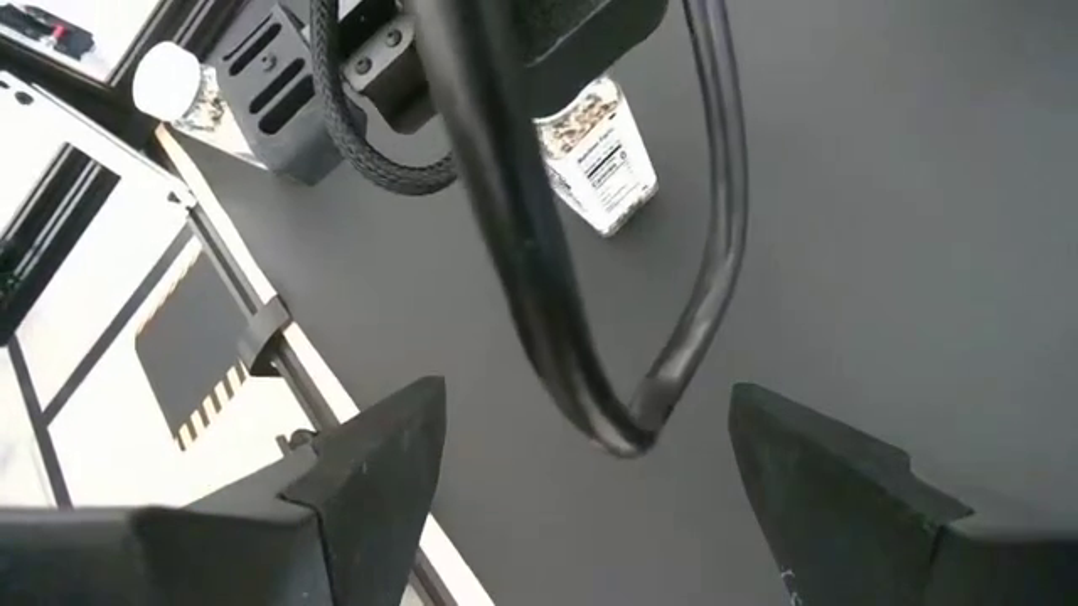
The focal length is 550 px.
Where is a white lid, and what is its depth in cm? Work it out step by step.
Location: (165, 85)
Endpoints: (150, 115), (183, 48)
Apparent size = sqrt((183 - 150)**2 + (115 - 48)**2) = 75 px
Physical size ~ 4.5 cm
Distance = focal length * physical size / apparent size = 550 * 4.5 / 75 = 33.0 cm
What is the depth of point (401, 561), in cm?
8.2
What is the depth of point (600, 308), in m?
0.305
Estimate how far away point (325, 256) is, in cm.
39.3
